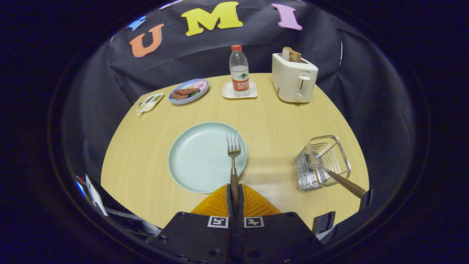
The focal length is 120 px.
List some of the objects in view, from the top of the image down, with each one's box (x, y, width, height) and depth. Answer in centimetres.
- plastic water bottle: [229, 45, 21, 52]; 30.0 cm
- bread slice: [281, 47, 21, 15]; 29.0 cm
- white toaster: [272, 54, 46, 49]; 30.2 cm
- blue plate: [168, 79, 41, 25]; 51.9 cm
- small white dish: [222, 81, 36, 18]; 46.5 cm
- brown meat: [174, 88, 26, 7]; 46.1 cm
- small white dish: [137, 93, 26, 22]; 49.8 cm
- light green plate: [168, 122, 79, 71]; 28.3 cm

